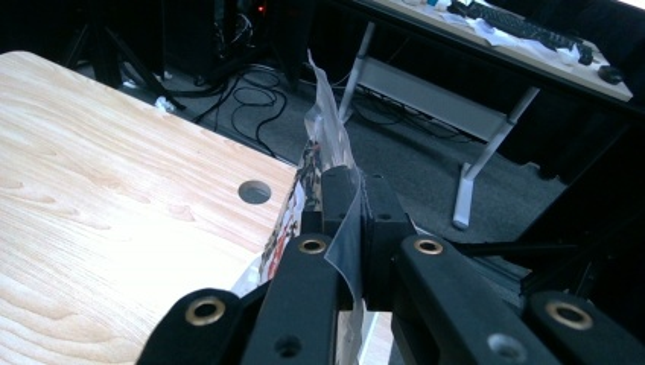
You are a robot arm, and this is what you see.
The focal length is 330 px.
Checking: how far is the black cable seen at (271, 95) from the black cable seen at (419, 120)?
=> 87.3 centimeters
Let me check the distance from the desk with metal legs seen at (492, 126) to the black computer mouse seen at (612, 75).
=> 57.3 centimeters
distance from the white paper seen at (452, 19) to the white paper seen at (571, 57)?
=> 37.9 centimeters
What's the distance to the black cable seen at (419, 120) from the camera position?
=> 196.2 centimeters
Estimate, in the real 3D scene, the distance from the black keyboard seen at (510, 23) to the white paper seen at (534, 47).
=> 15.8 centimeters
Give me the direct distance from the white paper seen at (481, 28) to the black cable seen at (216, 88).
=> 126.3 centimeters
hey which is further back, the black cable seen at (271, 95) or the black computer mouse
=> The black cable
